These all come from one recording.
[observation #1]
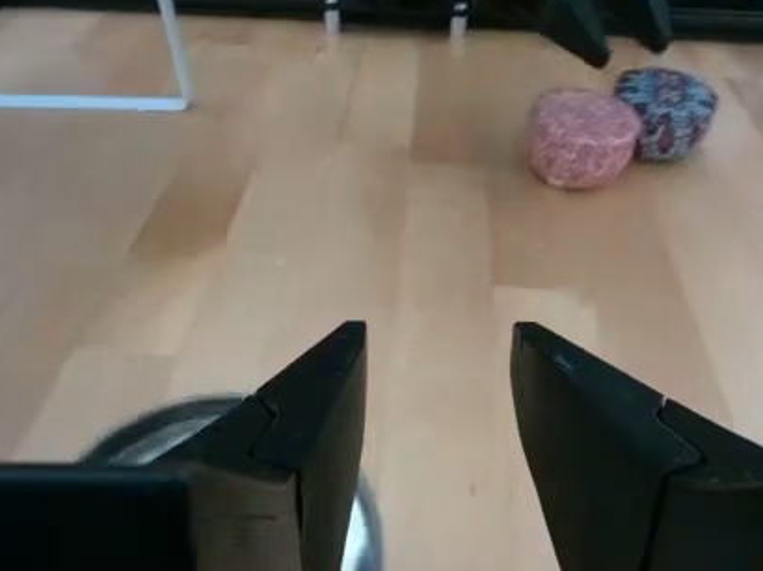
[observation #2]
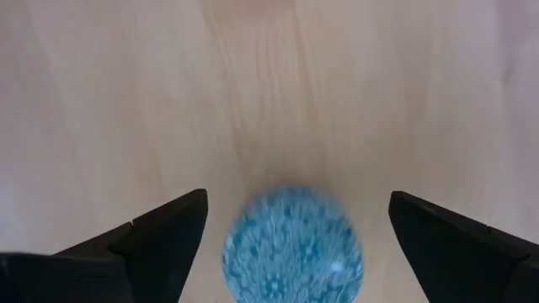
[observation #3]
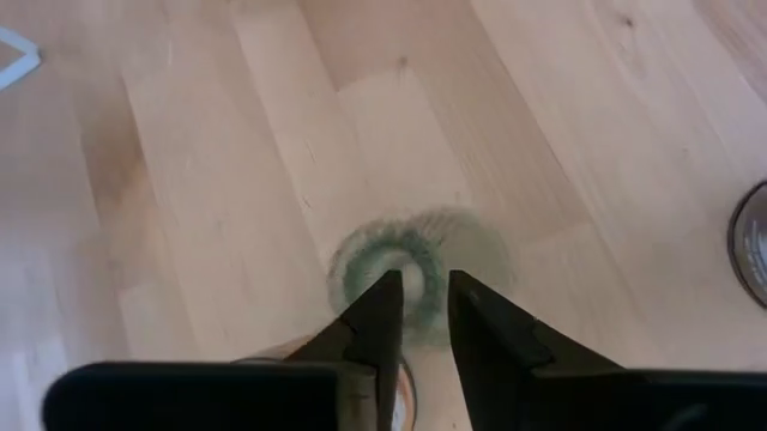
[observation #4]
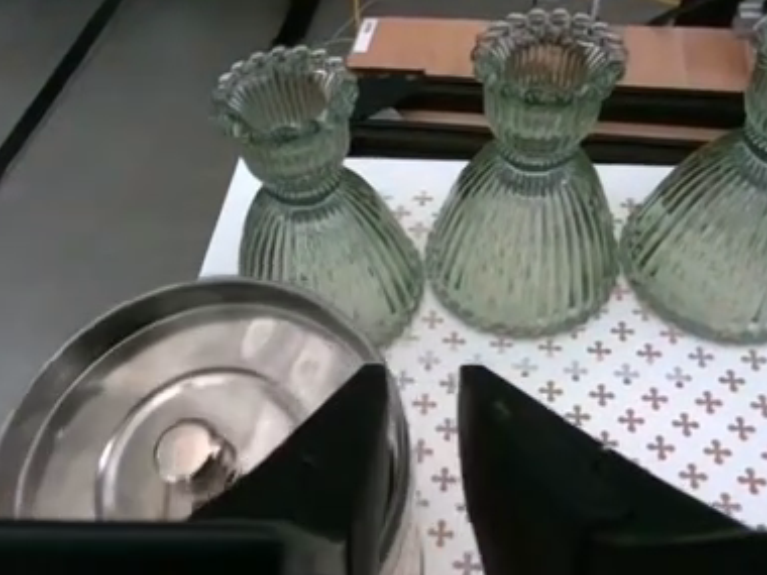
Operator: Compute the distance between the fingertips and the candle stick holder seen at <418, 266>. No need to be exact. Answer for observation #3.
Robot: 10 centimetres
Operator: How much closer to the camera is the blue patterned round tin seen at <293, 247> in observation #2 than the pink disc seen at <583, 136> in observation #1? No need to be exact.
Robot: 22 centimetres
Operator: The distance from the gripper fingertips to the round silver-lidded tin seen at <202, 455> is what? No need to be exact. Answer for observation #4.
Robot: 4 centimetres
